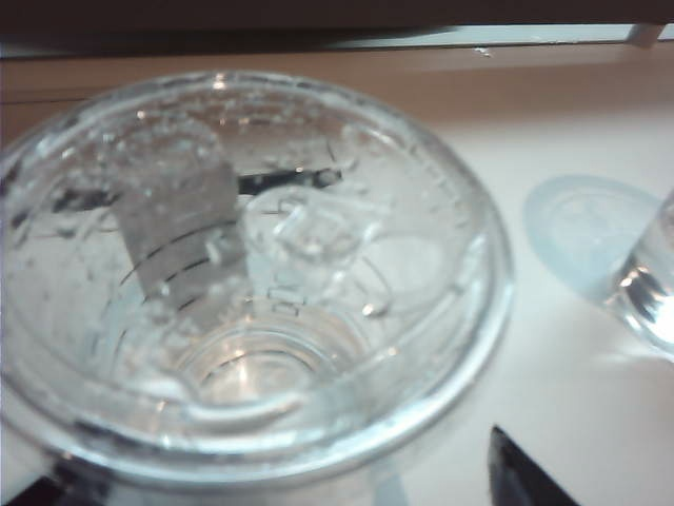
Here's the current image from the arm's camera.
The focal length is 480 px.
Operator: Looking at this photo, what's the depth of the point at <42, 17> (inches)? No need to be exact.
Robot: 11 inches
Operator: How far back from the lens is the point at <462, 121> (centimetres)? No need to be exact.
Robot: 31 centimetres
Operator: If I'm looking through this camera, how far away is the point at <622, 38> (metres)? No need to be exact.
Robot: 0.43 metres
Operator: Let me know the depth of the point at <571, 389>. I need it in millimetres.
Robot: 191 millimetres
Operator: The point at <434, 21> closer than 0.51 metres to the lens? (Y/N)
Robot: Y
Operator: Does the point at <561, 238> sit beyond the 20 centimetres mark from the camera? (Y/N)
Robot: Y
